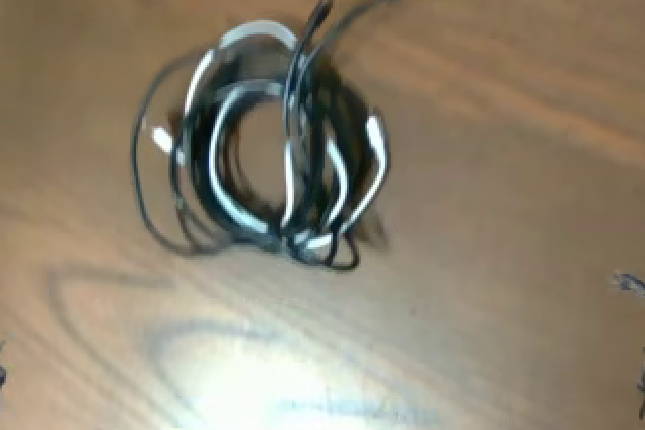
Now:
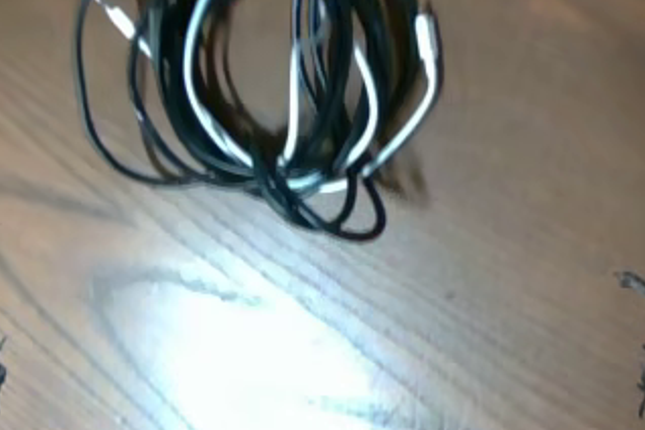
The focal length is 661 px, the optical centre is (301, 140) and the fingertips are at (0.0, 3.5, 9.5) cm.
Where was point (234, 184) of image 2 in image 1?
[248, 244]
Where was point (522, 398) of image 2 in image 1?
[470, 382]
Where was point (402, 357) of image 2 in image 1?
[383, 364]
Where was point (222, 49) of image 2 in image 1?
[234, 154]
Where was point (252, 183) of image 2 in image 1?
[263, 241]
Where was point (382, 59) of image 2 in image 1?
[347, 149]
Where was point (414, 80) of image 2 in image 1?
[371, 161]
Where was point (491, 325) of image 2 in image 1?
[444, 331]
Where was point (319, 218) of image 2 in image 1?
[312, 258]
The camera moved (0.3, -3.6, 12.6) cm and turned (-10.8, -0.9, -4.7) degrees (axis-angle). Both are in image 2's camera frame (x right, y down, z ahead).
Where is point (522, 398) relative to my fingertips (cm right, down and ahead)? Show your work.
In image 1: (470, 382)
Lens distortion: small
Corrected for the turn = (470, 382) rotated by (10.8, 0.9, 4.7) degrees = (458, 262)
Disparity in y = 262 − 398 = -136 px
Pixels from centre = 262 − 140 = 122 px
Depth = (focal length × move down − pixels from centre × move ahead) / disparity = (661 × (-3.6) − 122 × 12.6) / (-136) = (-2379.6 − 1537.2) / (-136) = -3916.8 / (-136) = 28.8 cm
Right of the camera = (x − centre x) × depth / focal length = (522 − 301) × 28.8 / 661 = 9.6 cm
Down from the camera = (y − centre y) × depth / focal length = (398 − 140) × 28.8 / 661 = 11.2 cm
From the fingertips = (right, down, depth) − fingertips = (9.6, 11.2, 28.8) − (0.0, 3.5, 9.5) = (9.6, 7.7, 19.3) cm
If I closed now, would that point be between the fingertips? no
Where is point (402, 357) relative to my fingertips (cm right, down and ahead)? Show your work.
In image 1: (383, 364)
Lens distortion: small
Corrected for the turn = (383, 364) rotated by (10.8, 0.9, 4.7) degrees = (377, 238)
Disparity in y = 238 − 357 = -119 px
Pixels from centre = 238 − 140 = 98 px
Depth = (focal length × move down − pixels from centre × move ahead) / disparity = (661 × (-3.6) − 98 × 12.6) / (-119) = (-2379.6 − 1234.8) / (-119) = -3614.4 / (-119) = 30.4 cm
Right of the camera = (x − centre x) × depth / focal length = (402 − 301) × 30.4 / 661 = 4.6 cm
Down from the camera = (y − centre y) × depth / focal length = (357 − 140) × 30.4 / 661 = 10.0 cm
From the fingertips = (right, down, depth) − fingertips = (4.6, 10.0, 30.4) − (0.0, 3.5, 9.5) = (4.6, 6.5, 20.9) cm
If I closed now, would that point be between the fingertips? no
